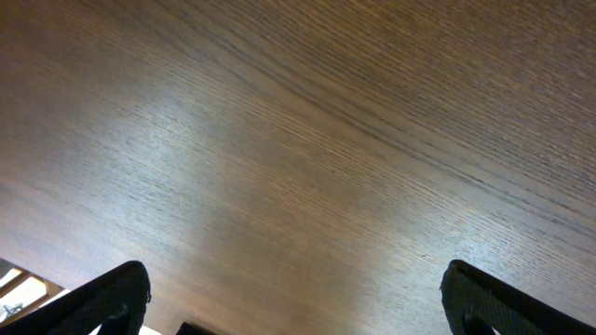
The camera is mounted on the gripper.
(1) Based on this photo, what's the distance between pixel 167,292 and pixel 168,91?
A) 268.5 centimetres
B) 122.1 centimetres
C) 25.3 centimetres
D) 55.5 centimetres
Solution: C
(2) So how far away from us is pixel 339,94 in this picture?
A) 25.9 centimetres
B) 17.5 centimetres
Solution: B
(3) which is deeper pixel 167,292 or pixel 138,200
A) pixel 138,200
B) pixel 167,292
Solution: B
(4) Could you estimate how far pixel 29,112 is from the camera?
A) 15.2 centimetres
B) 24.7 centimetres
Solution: B
